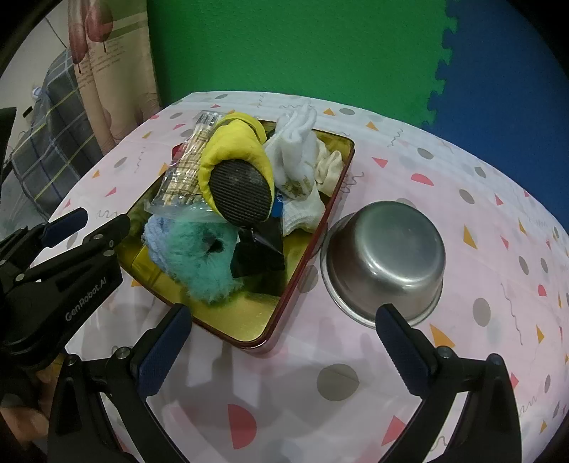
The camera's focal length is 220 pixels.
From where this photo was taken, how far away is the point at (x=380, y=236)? 15.9 centimetres
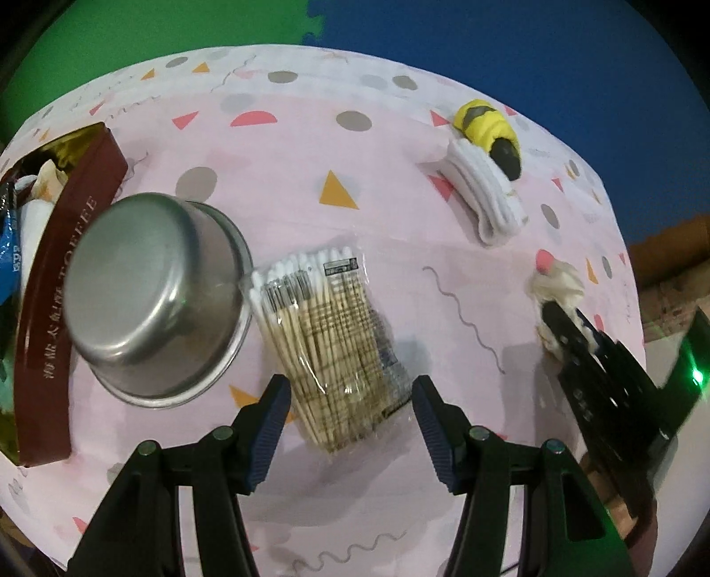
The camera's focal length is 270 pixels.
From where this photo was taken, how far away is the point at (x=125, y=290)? 8.8 centimetres
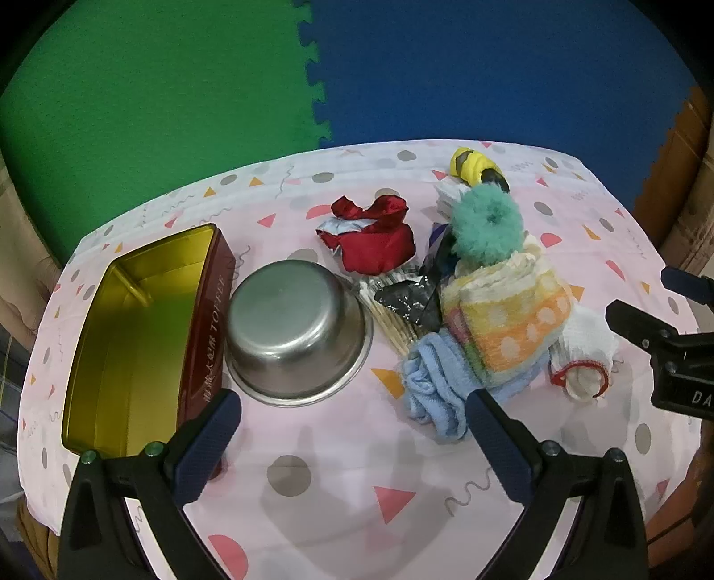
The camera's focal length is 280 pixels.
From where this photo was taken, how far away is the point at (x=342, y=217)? 26.9 centimetres
